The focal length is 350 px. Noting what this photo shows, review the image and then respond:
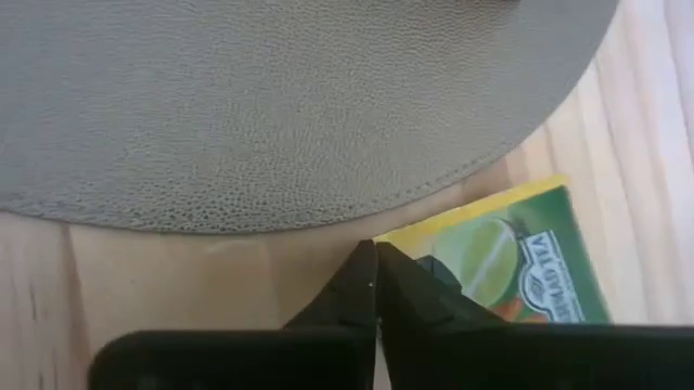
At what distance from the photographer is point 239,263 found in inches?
3.71

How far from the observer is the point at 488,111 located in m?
0.123

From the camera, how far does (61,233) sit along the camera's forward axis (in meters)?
0.081

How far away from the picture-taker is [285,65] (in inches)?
3.90

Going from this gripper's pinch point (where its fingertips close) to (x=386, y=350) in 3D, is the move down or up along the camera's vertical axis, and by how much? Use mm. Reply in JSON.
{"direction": "down", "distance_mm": 21}

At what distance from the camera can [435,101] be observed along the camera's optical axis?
0.115 metres

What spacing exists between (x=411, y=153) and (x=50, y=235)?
9.7 centimetres

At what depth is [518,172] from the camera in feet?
0.421

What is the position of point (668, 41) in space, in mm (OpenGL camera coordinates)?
(150, 72, -161)

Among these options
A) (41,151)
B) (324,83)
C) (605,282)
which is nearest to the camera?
(41,151)

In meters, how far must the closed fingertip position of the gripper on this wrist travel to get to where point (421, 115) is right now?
0.047

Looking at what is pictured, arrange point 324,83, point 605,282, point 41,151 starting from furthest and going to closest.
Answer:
point 605,282, point 324,83, point 41,151

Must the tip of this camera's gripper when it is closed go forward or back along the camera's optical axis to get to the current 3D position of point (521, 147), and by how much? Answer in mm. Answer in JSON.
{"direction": "forward", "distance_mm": 20}

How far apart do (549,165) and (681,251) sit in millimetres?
88

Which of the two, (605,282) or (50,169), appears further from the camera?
(605,282)

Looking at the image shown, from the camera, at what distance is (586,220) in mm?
139

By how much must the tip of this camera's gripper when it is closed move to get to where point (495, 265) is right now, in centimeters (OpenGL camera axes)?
(3.8, -0.4, -0.5)

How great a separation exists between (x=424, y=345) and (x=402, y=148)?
6.3 centimetres

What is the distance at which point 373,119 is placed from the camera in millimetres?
107

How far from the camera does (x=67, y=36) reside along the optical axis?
0.269 feet

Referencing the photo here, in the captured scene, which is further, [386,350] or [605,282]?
[605,282]

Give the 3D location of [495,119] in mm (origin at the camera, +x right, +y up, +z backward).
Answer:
(53, 27, -124)

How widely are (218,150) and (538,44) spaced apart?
123mm

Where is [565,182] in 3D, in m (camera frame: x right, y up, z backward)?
(0.086, 0.006, -0.136)

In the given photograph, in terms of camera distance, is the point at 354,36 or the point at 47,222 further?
the point at 354,36

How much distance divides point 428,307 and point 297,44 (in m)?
0.078

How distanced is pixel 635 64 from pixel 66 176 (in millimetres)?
213
